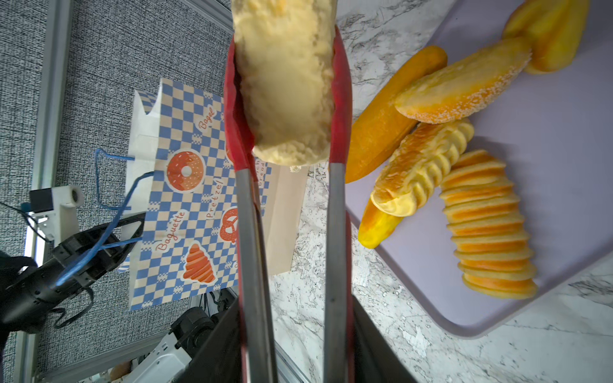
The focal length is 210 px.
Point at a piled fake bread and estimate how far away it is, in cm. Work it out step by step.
Pixel: (284, 31)
Opposite edges: (241, 82), (331, 82)
Size in the image = 331 - 241 = 90 px
Actual size ~ 4.1 cm
Distance from the camera = focal length * actual size / size in the image = 210 * 4.1 / 90 = 9.6 cm
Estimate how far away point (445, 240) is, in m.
0.275
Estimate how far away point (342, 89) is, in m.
0.090
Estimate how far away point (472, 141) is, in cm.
26.3
